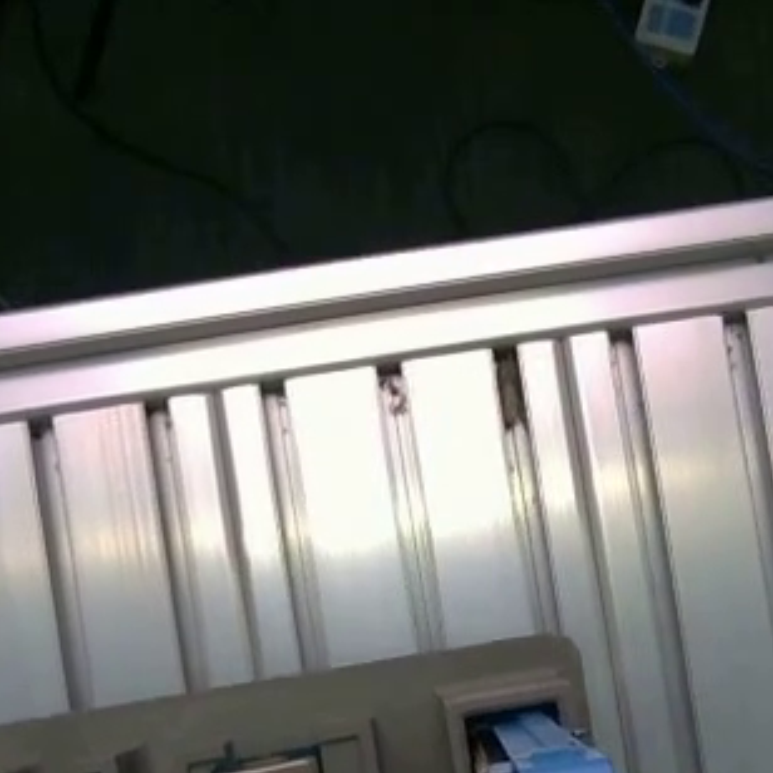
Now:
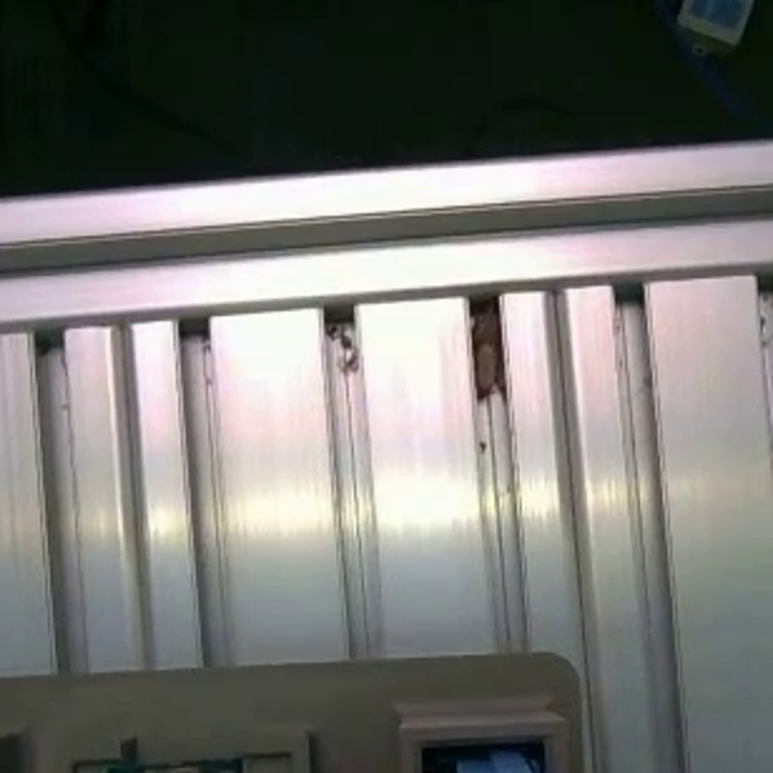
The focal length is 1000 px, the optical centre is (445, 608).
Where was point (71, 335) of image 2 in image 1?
[174, 402]
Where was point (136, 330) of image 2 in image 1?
[226, 394]
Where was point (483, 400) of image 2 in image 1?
[509, 431]
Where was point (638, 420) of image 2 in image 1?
[635, 439]
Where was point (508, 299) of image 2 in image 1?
[524, 348]
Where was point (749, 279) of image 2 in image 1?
[715, 319]
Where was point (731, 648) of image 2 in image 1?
[724, 617]
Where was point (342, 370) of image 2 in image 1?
[393, 413]
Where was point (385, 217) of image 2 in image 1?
[419, 291]
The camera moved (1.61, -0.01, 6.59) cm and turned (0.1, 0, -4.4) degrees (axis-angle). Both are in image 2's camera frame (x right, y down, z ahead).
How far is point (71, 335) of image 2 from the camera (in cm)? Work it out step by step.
Match in image 1: (174, 402)
Lens distortion: small
Corrected for the turn = (174, 402) rotated by (-0.1, 0, 4.4) degrees = (191, 384)
Disparity in x = 191 - 71 = 120 px
Pixels from centre = 191 - 445 = -254 px
Depth = (focal length × move right - pixels from centre × move ahead) / disparity = (1000 × 1.61 - (-254) × 6.59) / 120 = (1610 - (-1673.86)) / 120 = 3283.86 / 120 = 27.4 cm
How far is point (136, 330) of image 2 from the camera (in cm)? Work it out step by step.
Match in image 1: (226, 394)
Lens distortion: small
Corrected for the turn = (226, 394) rotated by (-0.1, 0, 4.4) degrees = (243, 380)
Disparity in x = 243 - 136 = 107 px
Pixels from centre = 243 - 445 = -202 px
Depth = (focal length × move right - pixels from centre × move ahead) / disparity = (1000 × 1.61 - (-202) × 6.59) / 107 = (1610 - (-1331.18)) / 107 = 2941.18 / 107 = 27.5 cm
